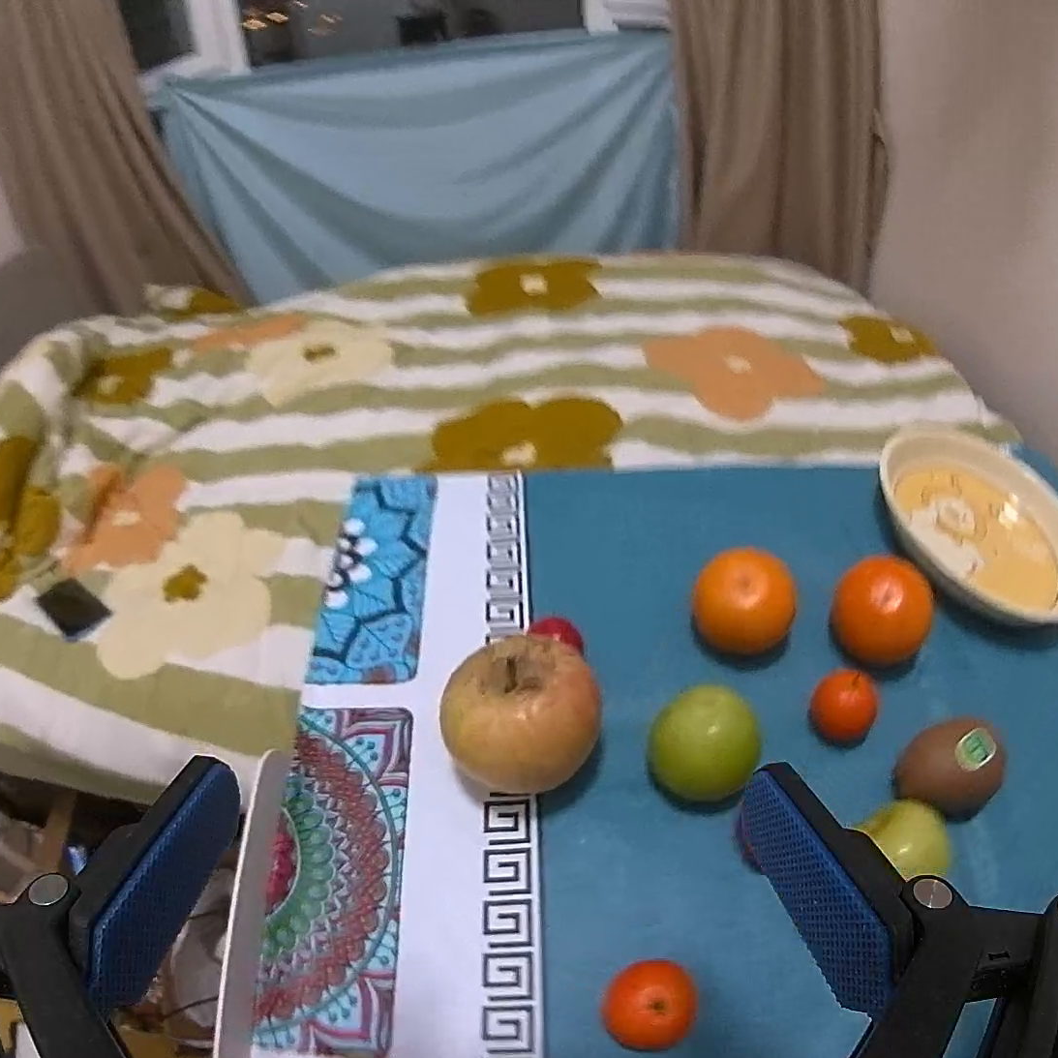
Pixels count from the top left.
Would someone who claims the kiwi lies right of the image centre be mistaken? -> no
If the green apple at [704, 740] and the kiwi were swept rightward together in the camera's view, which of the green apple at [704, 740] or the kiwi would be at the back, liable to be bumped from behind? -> the green apple
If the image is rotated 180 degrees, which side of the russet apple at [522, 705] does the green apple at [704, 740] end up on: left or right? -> left
